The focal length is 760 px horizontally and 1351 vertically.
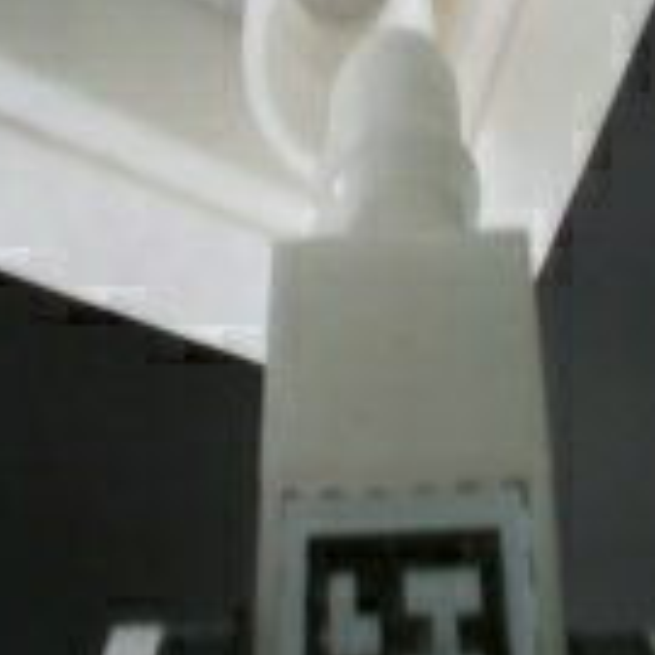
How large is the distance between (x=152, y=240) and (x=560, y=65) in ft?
0.25

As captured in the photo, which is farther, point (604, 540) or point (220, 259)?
point (604, 540)

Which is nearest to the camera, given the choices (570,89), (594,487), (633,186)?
(570,89)

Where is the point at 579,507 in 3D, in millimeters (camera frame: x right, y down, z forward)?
(76, 30, 230)

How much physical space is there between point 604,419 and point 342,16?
0.11 m

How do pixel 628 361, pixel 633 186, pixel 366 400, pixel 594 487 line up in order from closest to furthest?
pixel 366 400
pixel 633 186
pixel 628 361
pixel 594 487

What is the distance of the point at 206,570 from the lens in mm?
242

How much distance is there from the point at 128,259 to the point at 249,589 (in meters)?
0.11

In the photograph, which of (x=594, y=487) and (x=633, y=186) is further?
(x=594, y=487)

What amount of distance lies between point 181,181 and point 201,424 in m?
0.08

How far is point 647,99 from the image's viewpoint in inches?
6.60

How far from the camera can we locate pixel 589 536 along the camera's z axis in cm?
23.6

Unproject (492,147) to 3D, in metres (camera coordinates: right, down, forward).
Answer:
(0.030, -0.018, 0.138)

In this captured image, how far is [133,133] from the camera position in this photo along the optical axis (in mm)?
137

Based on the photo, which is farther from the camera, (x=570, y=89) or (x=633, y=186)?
(x=633, y=186)

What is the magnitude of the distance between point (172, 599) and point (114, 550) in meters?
0.02

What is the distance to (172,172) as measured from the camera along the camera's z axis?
140 mm

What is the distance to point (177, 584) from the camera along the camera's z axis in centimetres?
24.5

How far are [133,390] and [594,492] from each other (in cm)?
13.4

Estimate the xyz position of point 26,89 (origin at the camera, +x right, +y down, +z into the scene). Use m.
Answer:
(-0.052, -0.023, 0.133)

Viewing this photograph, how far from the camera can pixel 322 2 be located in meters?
0.15

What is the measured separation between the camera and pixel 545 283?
19.1 centimetres

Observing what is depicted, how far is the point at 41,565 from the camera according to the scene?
0.24m
